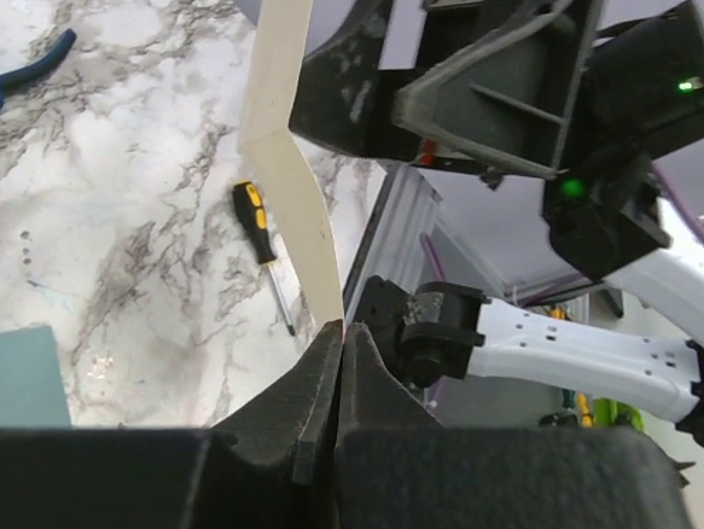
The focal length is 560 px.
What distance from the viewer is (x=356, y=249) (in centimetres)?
66.4

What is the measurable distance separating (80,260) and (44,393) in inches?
3.95

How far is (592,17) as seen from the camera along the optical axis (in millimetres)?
225

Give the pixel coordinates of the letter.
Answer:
(279, 59)

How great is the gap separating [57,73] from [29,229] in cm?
14.0

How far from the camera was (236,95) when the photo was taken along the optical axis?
59.5 centimetres

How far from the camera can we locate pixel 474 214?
82.7cm

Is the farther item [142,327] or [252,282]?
[252,282]

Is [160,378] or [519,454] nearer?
[519,454]

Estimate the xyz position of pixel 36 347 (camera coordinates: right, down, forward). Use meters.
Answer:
(-0.216, 0.057, 0.386)

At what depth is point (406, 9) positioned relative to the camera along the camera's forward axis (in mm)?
621

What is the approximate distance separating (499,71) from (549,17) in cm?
2.9

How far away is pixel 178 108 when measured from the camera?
0.535 metres

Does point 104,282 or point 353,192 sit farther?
point 353,192

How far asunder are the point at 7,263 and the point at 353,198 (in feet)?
1.283

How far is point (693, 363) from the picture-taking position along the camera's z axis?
1.523ft

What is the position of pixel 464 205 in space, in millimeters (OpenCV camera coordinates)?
(167, -87, 822)

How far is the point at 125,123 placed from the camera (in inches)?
19.28
